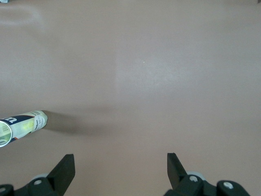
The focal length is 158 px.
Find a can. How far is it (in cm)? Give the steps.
Position in the image: (22, 127)
Edges: (16, 115), (25, 135)
Size in the image = sqrt((25 - 16)^2 + (135 - 115)^2) = 22 px
Actual size ≈ 6.8 cm
Depth = focal length * actual size / size in the image = 158 * 6.8 / 22 = 48.8 cm
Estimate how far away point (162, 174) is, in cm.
66.1
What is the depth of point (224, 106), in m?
0.644
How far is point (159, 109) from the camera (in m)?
0.640
